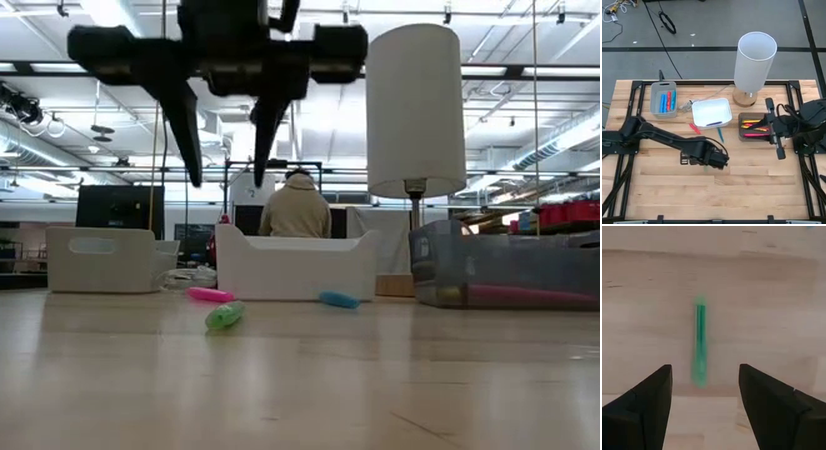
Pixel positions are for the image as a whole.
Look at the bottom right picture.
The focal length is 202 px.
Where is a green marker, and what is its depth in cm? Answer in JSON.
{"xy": [699, 344], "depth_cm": 19.8}
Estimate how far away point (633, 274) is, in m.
0.180
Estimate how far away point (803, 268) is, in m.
0.186
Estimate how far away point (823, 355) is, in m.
0.209
